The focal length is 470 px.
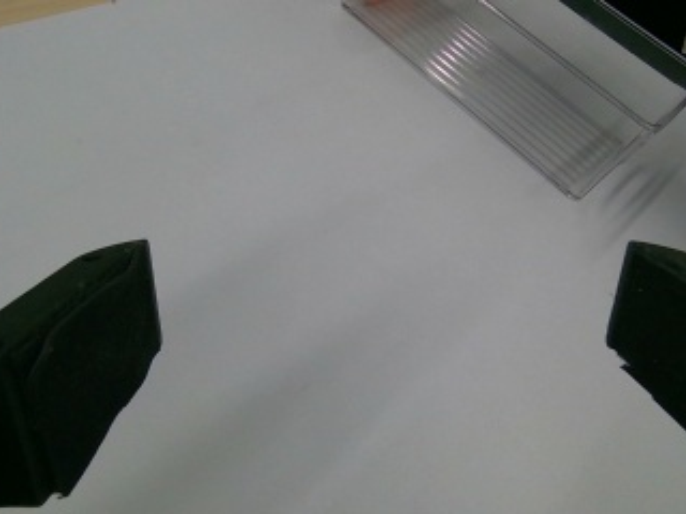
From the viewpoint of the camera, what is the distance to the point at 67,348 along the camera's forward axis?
64 millimetres

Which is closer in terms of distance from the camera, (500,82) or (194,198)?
(194,198)

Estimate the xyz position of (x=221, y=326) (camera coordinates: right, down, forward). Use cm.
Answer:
(-5.9, 3.4, 23.0)

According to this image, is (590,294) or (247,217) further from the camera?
(590,294)

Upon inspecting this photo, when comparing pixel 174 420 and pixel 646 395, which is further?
pixel 646 395

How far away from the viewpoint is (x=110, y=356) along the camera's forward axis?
0.07 meters

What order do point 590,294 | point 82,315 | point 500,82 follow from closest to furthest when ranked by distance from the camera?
point 82,315
point 590,294
point 500,82

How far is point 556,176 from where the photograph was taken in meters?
0.34

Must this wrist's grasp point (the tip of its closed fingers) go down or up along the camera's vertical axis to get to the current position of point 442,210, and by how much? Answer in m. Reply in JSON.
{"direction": "up", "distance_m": 0.032}

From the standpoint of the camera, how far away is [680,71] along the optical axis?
0.32 m

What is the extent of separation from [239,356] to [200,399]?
0.03 meters

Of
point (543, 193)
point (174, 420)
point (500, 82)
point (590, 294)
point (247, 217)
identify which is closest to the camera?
point (174, 420)

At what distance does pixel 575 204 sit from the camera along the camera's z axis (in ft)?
1.07

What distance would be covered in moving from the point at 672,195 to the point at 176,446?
38.4cm

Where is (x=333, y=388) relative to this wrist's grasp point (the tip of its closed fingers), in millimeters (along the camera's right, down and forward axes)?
(-17, 62, 113)

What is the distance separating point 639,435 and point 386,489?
14.5 cm

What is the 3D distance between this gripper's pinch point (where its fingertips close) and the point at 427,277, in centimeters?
16.2

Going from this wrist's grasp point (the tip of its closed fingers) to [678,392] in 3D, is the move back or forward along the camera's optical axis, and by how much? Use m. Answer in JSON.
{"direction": "back", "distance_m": 0.035}

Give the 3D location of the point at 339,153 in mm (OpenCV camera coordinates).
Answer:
(-2, -68, 305)

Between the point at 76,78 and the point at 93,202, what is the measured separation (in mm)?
98

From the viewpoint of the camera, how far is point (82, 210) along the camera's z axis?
0.808ft

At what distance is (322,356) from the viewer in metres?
0.23

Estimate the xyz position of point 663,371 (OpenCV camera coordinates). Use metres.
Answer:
(0.056, 0.020, 0.079)

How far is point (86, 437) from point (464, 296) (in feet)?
0.74

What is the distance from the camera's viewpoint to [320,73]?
0.34m

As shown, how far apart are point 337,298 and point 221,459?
95 mm

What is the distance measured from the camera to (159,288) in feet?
0.77
